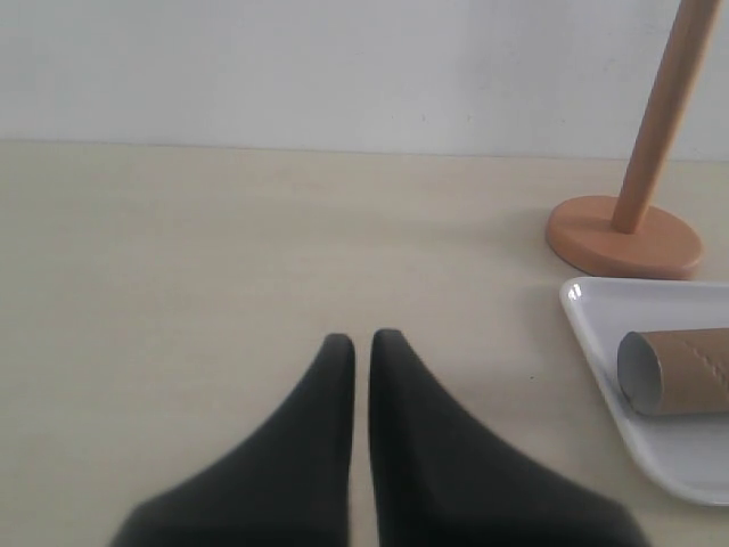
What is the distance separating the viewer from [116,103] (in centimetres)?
65.0

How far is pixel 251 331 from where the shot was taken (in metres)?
0.41

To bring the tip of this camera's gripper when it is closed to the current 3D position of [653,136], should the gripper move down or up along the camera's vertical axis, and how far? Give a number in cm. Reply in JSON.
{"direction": "up", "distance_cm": 12.2}

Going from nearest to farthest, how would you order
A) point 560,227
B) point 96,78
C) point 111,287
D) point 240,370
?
point 240,370 → point 111,287 → point 560,227 → point 96,78

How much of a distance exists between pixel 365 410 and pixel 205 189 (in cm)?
33.7

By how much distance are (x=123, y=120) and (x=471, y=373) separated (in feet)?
1.67

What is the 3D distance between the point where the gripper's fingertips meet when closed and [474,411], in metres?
0.25

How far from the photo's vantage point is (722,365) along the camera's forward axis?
0.32 meters

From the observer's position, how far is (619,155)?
2.267 feet

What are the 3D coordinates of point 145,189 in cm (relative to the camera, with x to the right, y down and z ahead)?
(-22.5, -6.1, 58.4)

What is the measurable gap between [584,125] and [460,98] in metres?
0.15

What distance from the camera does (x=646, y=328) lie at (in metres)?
0.42

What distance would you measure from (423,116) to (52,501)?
20.53 inches

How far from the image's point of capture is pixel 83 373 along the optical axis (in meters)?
0.37

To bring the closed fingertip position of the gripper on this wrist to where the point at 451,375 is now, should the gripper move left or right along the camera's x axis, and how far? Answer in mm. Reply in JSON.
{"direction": "right", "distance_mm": 58}

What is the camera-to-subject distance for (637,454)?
12.59 inches

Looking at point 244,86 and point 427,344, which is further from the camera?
point 244,86

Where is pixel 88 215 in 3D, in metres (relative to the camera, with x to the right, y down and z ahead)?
(-0.259, -0.031, 0.535)

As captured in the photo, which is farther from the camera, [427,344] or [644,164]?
[644,164]

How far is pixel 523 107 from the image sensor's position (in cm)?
65.6

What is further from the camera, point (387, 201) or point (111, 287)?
point (387, 201)

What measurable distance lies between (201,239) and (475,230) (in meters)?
0.26

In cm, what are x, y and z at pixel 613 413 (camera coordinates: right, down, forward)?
(15.3, 10.0, 34.5)

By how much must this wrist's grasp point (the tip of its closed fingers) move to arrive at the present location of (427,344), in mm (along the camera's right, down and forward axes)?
(45, 37, 280)

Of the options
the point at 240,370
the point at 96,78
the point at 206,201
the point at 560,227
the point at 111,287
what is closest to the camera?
the point at 240,370

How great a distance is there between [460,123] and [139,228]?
0.38 m

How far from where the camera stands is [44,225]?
0.52m
